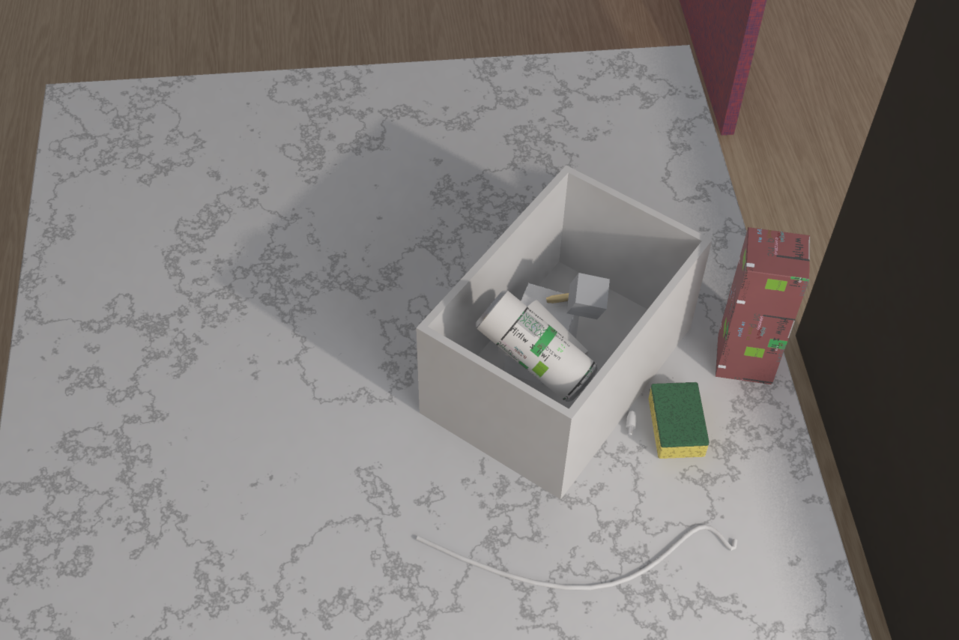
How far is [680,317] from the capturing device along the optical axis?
60.32 inches

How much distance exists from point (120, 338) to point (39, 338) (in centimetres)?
9.9

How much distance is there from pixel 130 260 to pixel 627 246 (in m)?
0.64

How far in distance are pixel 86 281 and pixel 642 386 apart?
716 millimetres

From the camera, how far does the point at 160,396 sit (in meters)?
1.54

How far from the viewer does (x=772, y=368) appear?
153.3 centimetres

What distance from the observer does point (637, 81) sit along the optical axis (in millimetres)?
1880

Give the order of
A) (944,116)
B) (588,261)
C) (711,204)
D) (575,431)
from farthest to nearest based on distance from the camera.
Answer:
1. (944,116)
2. (711,204)
3. (588,261)
4. (575,431)

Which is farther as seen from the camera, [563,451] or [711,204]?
[711,204]

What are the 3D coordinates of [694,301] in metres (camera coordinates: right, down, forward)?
(0.260, -0.022, 1.554)

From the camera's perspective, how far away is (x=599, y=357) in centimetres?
157.7

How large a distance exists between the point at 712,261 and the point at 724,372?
18.5 cm

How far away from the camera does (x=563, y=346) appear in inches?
54.01

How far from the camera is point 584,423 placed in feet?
4.53

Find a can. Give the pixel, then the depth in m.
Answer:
[536, 346], 1.365 m

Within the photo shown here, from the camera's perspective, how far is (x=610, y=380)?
4.556 feet

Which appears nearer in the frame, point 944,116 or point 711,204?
point 711,204

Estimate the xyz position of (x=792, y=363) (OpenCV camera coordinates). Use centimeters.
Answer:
(62.3, 8.7, 255.9)
